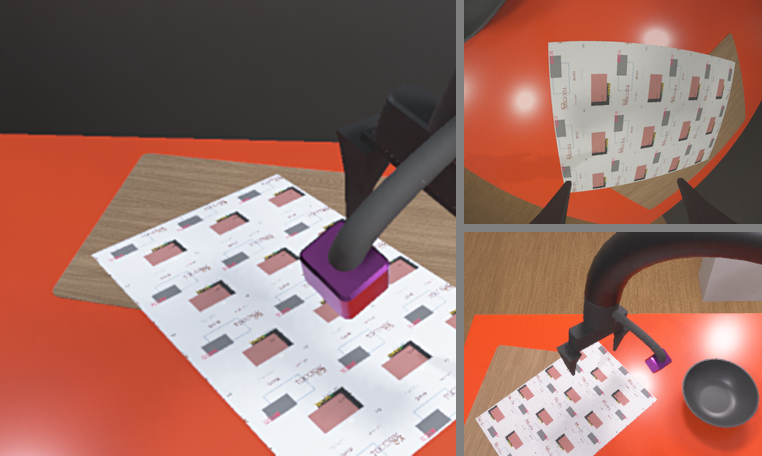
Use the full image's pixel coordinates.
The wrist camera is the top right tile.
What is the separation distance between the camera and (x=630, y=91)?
0.585 ft

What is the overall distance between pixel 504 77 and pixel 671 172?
30.0cm

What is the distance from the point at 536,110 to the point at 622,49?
0.11m

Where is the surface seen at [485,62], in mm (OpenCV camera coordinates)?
(-130, -52, 118)

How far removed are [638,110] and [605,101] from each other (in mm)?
45

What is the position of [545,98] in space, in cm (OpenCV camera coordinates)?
(-7.0, -1.4, 15.4)

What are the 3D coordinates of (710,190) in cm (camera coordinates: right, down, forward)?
(39.3, 30.9, 49.2)

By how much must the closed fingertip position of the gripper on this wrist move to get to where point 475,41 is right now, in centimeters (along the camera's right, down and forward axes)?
(-15.3, -13.6, -2.3)

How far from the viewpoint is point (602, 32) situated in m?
0.14

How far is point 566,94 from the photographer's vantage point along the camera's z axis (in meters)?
0.16

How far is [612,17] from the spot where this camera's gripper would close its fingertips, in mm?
160

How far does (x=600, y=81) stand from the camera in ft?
0.54

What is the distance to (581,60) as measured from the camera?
0.488 ft

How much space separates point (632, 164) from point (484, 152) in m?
0.21

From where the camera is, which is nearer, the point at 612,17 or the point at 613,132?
the point at 612,17

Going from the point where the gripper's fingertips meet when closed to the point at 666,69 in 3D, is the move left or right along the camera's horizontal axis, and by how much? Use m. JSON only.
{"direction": "right", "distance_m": 0.053}

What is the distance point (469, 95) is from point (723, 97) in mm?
378

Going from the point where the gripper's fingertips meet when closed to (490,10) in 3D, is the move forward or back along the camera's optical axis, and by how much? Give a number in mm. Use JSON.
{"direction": "back", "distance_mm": 36}

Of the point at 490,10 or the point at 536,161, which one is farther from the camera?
the point at 536,161

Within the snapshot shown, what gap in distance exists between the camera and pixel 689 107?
0.709 feet

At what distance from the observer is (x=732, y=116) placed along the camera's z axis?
0.27 metres

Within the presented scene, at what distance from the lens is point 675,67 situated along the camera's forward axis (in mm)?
183

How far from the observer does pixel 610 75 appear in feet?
0.54

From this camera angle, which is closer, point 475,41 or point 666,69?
point 475,41

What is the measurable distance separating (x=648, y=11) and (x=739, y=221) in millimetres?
662
